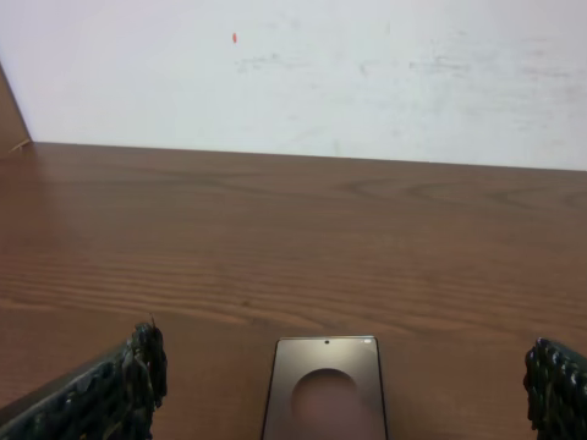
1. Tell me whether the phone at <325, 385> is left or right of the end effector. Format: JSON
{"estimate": "left"}
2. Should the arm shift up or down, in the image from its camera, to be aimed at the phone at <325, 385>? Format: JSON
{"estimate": "down"}
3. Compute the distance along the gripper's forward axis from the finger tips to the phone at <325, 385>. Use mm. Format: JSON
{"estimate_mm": 126}
